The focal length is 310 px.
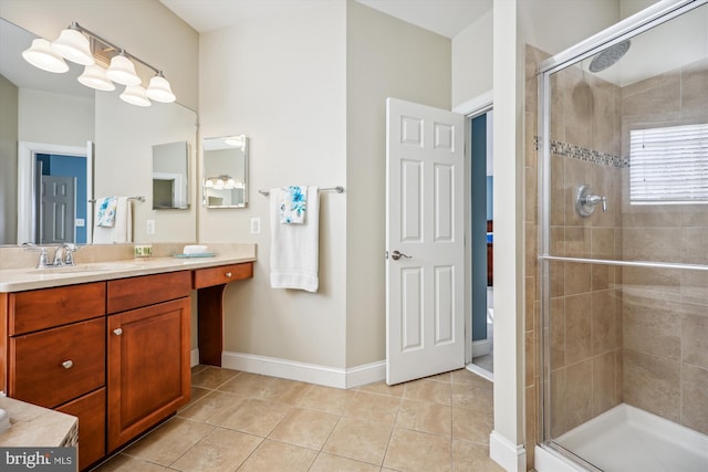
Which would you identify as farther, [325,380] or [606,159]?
[325,380]

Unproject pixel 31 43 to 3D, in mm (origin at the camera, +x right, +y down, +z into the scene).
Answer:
(-1599, -955, 1543)

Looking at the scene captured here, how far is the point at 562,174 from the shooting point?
4.95 ft

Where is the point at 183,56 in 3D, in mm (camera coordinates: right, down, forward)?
(-1326, -1391, 2414)

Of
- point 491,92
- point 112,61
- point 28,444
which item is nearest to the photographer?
point 28,444

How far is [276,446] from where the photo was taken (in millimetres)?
1538

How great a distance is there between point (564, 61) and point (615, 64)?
0.41 meters

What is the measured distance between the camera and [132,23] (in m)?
2.05

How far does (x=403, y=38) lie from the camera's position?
2.35m

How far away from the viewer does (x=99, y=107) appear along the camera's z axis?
185 cm

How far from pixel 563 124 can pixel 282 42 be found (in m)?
1.96

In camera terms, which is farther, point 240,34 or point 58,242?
point 240,34

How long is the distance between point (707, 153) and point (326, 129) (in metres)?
2.01

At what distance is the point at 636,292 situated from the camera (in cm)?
172

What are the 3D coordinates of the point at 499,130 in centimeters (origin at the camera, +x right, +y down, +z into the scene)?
(69, -50, 147)

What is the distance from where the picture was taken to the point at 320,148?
221 centimetres

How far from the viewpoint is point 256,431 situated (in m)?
1.65

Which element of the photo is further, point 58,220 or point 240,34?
point 240,34

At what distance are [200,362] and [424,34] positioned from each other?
315 centimetres

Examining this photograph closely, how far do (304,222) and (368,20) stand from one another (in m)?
1.52

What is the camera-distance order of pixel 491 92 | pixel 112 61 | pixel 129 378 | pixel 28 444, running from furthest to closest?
pixel 491 92
pixel 112 61
pixel 129 378
pixel 28 444

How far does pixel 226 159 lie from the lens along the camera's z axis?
244 centimetres

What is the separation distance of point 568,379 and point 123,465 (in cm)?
213
